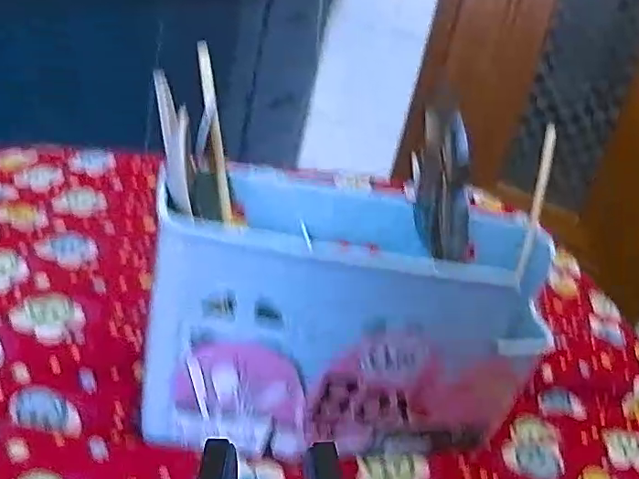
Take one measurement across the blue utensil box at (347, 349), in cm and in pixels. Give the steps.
Actual size ≈ 12.5 cm
Endpoints: (340, 452), (360, 184)
Size in pixels = √((360 - 340)² + (452 - 184)²) = 269 px
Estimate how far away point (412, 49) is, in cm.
139.6
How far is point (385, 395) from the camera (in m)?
0.24
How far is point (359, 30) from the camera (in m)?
1.43
